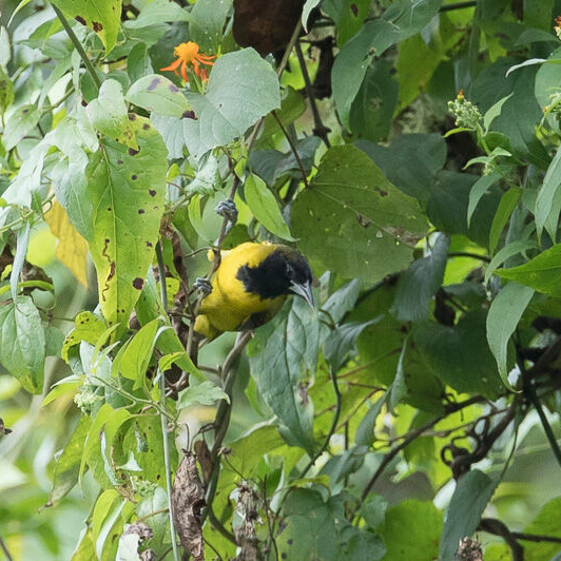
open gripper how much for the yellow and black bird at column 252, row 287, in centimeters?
5.7 centimeters
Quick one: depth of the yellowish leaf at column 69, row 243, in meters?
0.932 meters
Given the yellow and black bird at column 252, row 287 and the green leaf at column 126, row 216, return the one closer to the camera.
the green leaf
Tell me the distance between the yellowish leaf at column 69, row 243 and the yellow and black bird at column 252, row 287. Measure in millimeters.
137 millimeters
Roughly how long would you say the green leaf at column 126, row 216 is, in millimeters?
109 millimeters
